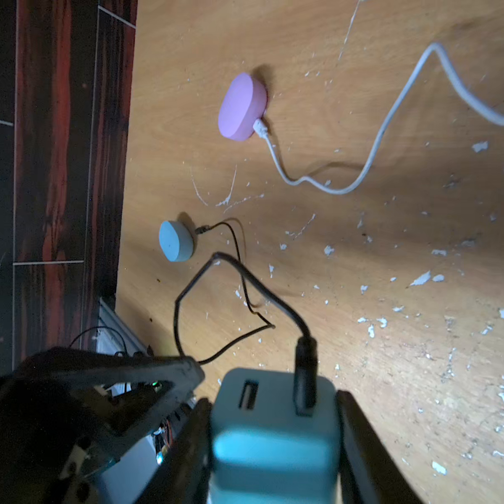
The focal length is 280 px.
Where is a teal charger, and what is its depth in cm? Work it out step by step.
Pixel: (274, 450)
Edges: (211, 435), (341, 437)
Apparent size = √((341 − 211)² + (437 − 435)²) = 130 px
Actual size ≈ 3.3 cm
Depth = focal length × actual size / apparent size = 280 × 3.3 / 130 = 7.1 cm
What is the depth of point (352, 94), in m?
0.222
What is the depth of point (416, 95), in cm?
19.0
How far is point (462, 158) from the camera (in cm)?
17.3
